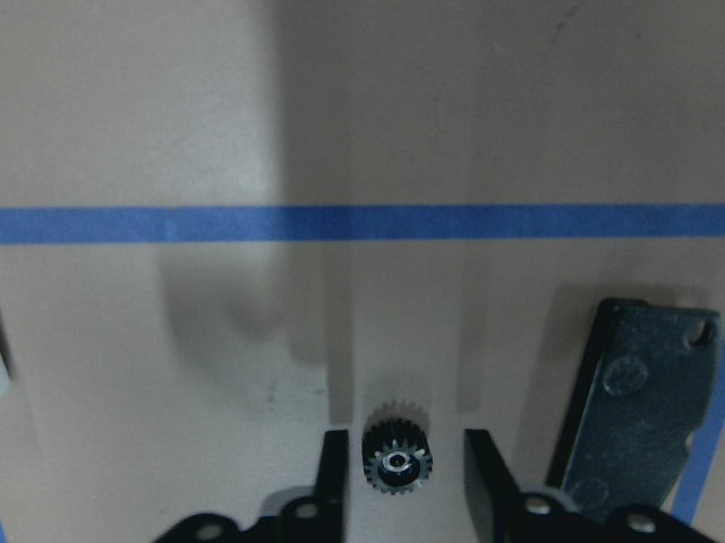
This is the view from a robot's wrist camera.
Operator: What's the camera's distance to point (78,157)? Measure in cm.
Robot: 13.2 cm
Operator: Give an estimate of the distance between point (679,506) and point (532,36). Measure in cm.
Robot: 17.5 cm
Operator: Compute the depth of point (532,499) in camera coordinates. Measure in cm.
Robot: 11.3 cm
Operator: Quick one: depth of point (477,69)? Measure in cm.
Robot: 13.2 cm
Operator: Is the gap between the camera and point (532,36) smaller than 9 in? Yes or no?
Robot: Yes
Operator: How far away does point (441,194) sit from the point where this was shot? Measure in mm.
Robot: 143 mm
